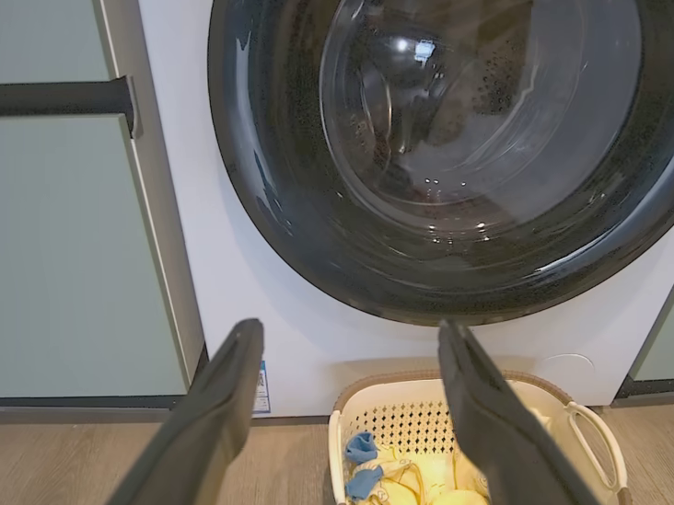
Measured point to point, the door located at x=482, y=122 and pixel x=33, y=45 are 16.3 inches apart.
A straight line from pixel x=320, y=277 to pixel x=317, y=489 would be 12.3 inches long.
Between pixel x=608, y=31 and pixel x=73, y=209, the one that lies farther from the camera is pixel x=73, y=209.
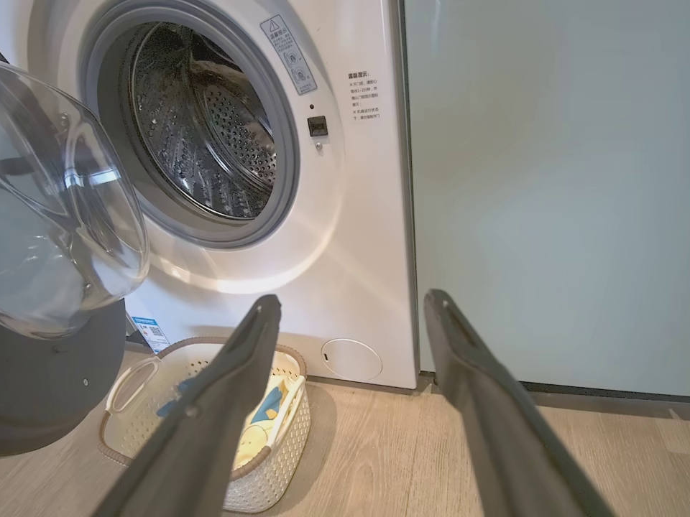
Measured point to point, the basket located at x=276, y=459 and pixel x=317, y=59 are 19.2 inches apart.
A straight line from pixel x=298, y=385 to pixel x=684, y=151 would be 20.2 inches long.
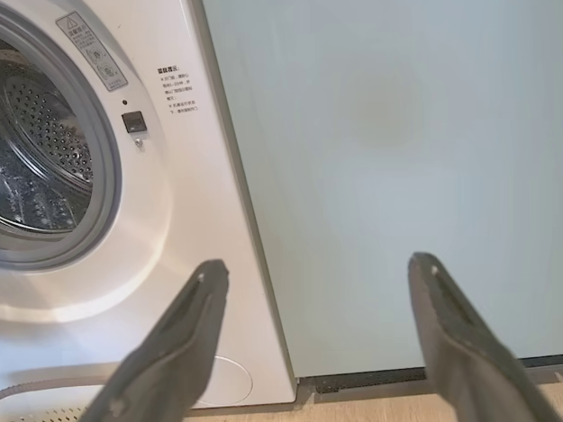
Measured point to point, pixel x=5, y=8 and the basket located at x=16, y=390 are 20.1 inches apart.
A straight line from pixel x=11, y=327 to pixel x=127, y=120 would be 14.8 inches long.
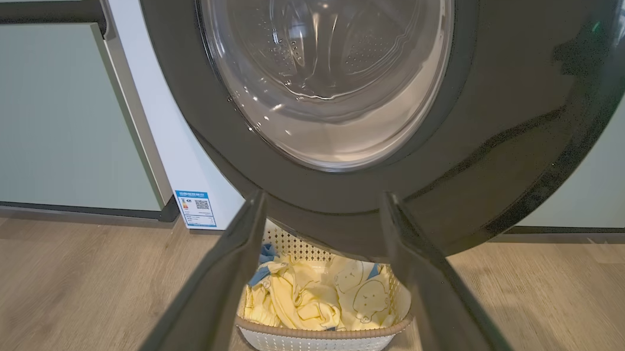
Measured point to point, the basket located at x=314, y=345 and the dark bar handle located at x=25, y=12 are 24.2 inches apart.
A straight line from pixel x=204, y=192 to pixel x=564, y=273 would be 32.0 inches long.
